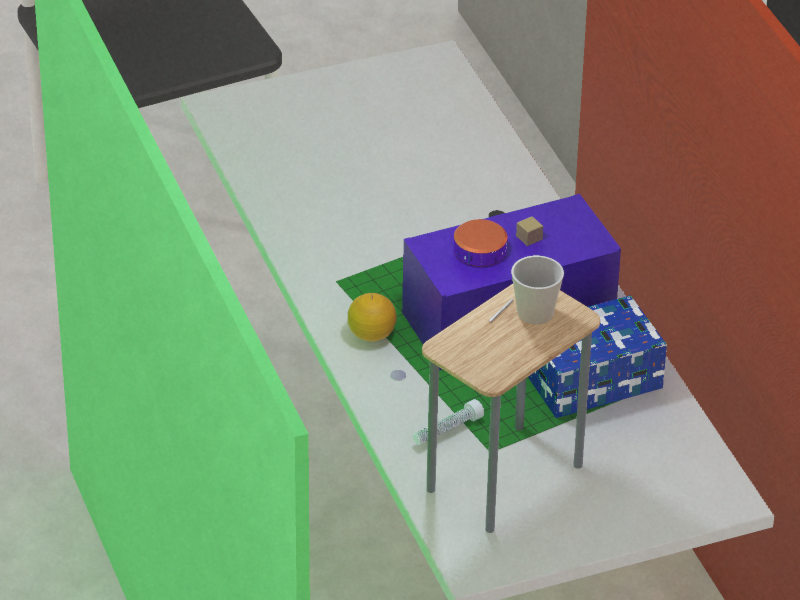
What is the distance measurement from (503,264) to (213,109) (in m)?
0.804

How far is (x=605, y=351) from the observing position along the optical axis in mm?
4840

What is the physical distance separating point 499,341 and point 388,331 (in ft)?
1.467

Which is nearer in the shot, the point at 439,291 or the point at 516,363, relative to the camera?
the point at 516,363

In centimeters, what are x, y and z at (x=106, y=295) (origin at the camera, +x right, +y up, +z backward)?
(-49.8, 0.8, -524.9)

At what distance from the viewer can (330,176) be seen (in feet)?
17.484

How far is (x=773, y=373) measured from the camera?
527.6 cm

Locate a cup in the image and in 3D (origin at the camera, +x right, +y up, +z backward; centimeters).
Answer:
(536, 288), at (20.0, 1.7, -452.2)

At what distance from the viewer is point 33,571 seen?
576.4cm

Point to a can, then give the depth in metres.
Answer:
[480,242], 4.891 metres

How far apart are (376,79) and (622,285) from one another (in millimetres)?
677

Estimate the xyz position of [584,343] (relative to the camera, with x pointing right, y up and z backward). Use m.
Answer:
(0.275, -0.065, -4.608)

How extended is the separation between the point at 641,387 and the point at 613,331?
0.332 feet

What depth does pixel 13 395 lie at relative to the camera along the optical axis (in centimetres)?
613.9

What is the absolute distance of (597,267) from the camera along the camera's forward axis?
16.201ft

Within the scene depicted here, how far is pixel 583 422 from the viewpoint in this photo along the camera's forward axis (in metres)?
4.710

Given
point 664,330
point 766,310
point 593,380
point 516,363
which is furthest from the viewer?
point 664,330

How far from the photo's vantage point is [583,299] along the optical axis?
16.306 ft

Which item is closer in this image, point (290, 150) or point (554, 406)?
point (554, 406)
